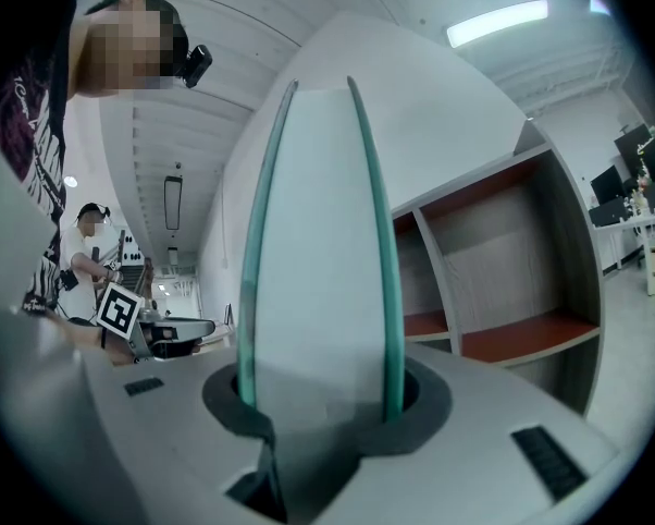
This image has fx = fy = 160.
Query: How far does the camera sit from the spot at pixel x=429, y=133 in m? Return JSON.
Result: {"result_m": 0.301}
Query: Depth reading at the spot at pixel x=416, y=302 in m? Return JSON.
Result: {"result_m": 0.364}
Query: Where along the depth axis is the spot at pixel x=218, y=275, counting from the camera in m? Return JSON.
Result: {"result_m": 1.748}
